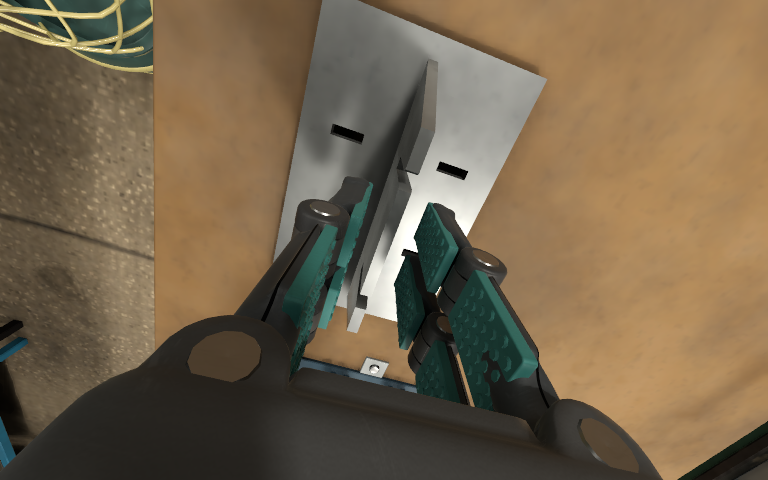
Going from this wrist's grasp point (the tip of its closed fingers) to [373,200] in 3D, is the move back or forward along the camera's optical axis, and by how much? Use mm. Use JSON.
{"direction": "forward", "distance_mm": 70}

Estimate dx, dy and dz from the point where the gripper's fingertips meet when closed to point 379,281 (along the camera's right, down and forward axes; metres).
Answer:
(-0.003, 0.027, 0.100)

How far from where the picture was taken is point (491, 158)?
0.610 feet

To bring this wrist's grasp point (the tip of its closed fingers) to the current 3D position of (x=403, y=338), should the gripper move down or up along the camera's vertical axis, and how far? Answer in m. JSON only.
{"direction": "down", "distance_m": 0.033}

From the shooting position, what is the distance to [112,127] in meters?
1.001

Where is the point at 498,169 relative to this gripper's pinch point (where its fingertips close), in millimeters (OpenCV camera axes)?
(76, -53, 60)

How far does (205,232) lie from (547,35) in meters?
0.265

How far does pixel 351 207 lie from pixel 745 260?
0.327m

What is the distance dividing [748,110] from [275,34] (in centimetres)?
29.6

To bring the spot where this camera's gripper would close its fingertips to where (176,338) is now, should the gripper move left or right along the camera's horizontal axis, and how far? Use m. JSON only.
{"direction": "left", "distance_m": 0.026}

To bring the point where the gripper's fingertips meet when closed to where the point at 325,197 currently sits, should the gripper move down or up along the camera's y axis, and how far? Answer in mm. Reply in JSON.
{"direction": "up", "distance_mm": 36}

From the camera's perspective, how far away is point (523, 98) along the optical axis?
170mm

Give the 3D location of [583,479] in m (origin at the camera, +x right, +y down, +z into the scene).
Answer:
(0.024, 0.029, 0.035)

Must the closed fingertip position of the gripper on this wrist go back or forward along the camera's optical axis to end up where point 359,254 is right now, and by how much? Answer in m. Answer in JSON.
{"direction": "forward", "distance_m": 0.090}

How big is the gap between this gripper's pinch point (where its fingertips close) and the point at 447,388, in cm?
6.2

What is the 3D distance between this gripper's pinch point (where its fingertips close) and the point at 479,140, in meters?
0.106

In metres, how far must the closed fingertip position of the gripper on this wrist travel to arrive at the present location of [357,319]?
0.048

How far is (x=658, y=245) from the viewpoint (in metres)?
0.223

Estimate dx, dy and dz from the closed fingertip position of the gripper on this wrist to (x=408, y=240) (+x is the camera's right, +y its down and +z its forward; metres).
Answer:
(0.018, -0.006, 0.084)

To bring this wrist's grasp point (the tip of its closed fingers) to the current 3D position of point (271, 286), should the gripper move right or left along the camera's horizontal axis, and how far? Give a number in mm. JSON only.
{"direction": "left", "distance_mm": 22}
